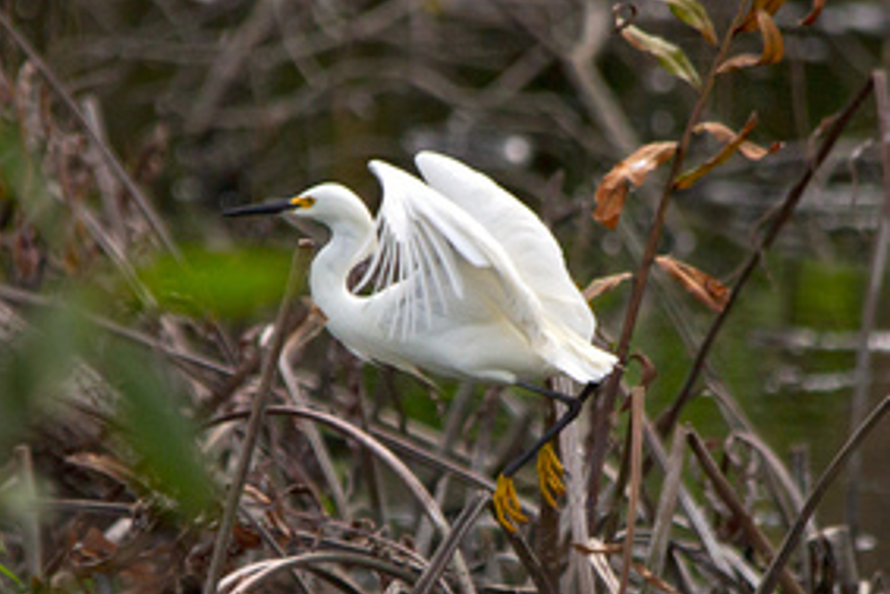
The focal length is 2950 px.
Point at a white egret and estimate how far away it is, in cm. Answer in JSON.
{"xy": [454, 290], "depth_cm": 267.9}
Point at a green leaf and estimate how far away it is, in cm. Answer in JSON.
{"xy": [161, 432], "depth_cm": 144.6}
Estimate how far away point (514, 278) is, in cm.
261.5
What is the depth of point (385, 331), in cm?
278.3
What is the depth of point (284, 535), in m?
2.833
